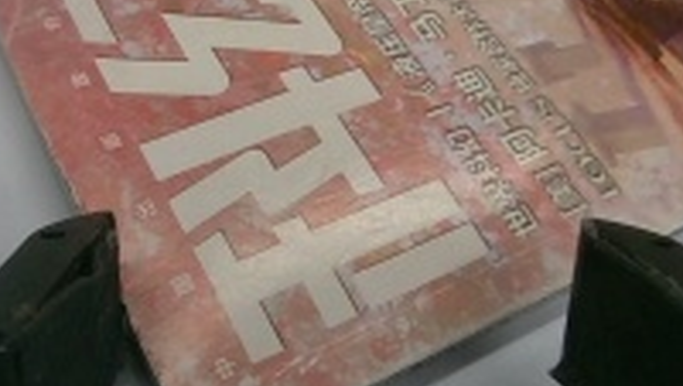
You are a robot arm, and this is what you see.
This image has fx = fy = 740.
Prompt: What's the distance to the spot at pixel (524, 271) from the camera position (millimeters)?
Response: roughly 114 millimeters

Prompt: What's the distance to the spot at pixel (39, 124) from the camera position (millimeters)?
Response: roughly 112 millimeters

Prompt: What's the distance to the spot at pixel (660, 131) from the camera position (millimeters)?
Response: roughly 134 millimeters

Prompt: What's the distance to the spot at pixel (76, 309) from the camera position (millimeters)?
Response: roughly 74 millimeters

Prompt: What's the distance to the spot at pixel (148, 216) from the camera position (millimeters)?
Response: roughly 107 millimeters

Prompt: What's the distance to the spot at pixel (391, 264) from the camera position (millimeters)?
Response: roughly 111 millimeters

